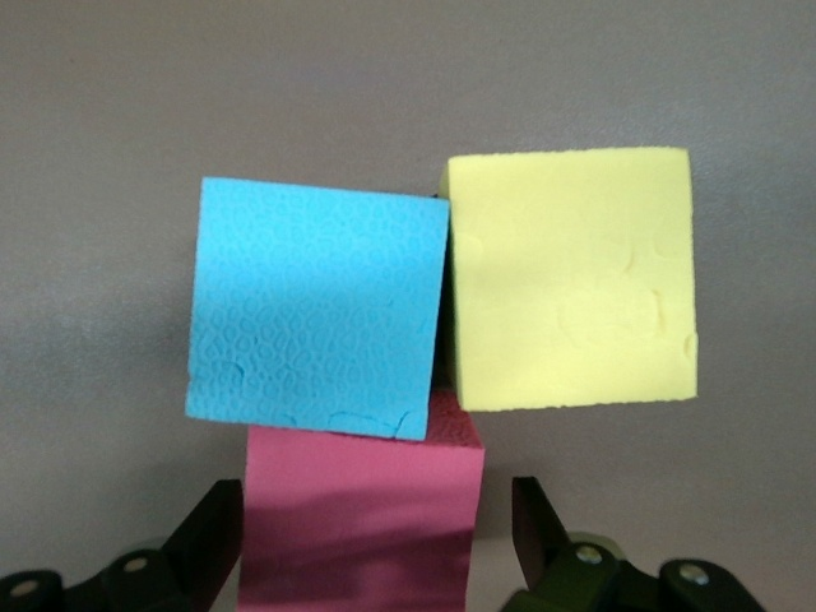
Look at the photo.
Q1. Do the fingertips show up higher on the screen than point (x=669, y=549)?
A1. yes

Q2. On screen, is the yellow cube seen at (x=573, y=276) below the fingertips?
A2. no

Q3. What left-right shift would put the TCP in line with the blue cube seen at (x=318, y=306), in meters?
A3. left 0.011 m

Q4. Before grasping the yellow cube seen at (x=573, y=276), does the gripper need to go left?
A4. no

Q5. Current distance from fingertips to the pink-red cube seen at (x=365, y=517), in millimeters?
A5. roughly 43 mm

